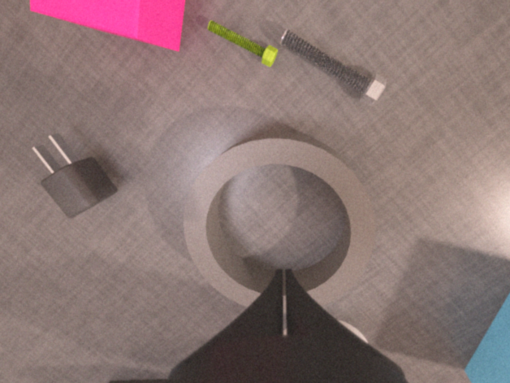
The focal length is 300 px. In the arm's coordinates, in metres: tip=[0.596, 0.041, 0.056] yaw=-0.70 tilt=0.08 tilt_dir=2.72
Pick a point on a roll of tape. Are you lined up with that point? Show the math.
Roll of tape: at (253, 277)
Where the gripper would land: (290, 223)
Gap right in the picture ~ -0.022 m
Gap up in the picture ~ -0.030 m
Picture right, in the arm's axes = (cos(yaw), sin(yaw)) = (cos(-0.70), sin(-0.70)) = (0.765, -0.644)
Picture up, in the arm's axes = (-sin(yaw), cos(yaw)) = (0.644, 0.765)
Move = gap right * picture right + gap up * picture up = -0.022 * (0.765, -0.644) + (-0.030) * (0.644, 0.765) = (-0.036, -0.009) m
Goal = tip + move = (0.596, 0.041) + (-0.036, -0.009) = (0.560, 0.032) m
Distance to move = sqrt((-0.036)**2 + (-0.009)**2) = 0.037 m
Lined up (within 0.02 m)? 0.037 >= 0.02, so no
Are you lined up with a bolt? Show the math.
Bolt: at (343, 71)
Where the gripper would land: (290, 223)
Gap right in the picture ~ 0.026 m
Gap up in the picture ~ 0.083 m
Picture right, in the arm's axes = (cos(yaw), sin(yaw)) = (cos(-0.70), sin(-0.70)) = (0.765, -0.644)
Picture up, in the arm's axes = (-sin(yaw), cos(yaw)) = (0.644, 0.765)
Move = gap right * picture right + gap up * picture up = 0.026 * (0.765, -0.644) + 0.083 * (0.644, 0.765) = (0.073, 0.047) m
Goal = tip + move = (0.596, 0.041) + (0.073, 0.047) = (0.669, 0.088) m
Distance to move = sqrt(0.073**2 + 0.047**2) = 0.087 m
Lined up (within 0.02 m)? 0.087 >= 0.02, so no
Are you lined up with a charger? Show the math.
Charger: at (74, 180)
Where the gripper would land: (290, 223)
Gap right in the picture ~ -0.111 m
Gap up in the picture ~ 0.034 m
Picture right, in the arm's axes = (cos(yaw), sin(yaw)) = (cos(-0.70), sin(-0.70)) = (0.765, -0.644)
Picture up, in the arm's axes = (-sin(yaw), cos(yaw)) = (0.644, 0.765)
Move = gap right * picture right + gap up * picture up = -0.111 * (0.765, -0.644) + 0.034 * (0.644, 0.765) = (-0.063, 0.097) m
Goal = tip + move = (0.596, 0.041) + (-0.063, 0.097) = (0.533, 0.138) m
Distance to move = sqrt((-0.063)**2 + 0.097**2) = 0.116 m
Lined up (within 0.02 m)? 0.116 >= 0.02, so no
